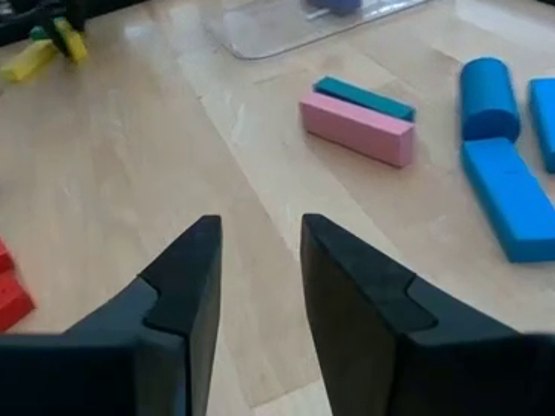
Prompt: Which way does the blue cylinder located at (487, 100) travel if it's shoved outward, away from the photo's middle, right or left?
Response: right

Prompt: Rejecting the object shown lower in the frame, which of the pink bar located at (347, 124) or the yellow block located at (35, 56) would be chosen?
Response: the yellow block

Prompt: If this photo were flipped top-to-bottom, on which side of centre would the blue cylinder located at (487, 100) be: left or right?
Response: right

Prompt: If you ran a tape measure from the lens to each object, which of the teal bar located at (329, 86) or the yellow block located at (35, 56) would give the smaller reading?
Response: the teal bar

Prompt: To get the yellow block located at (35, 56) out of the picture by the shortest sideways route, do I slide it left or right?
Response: left

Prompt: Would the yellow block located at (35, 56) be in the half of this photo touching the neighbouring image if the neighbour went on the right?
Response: no

